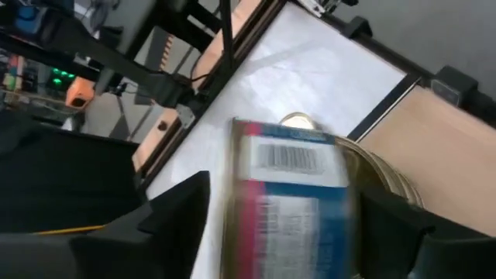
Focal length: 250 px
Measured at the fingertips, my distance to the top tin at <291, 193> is 3 cm.
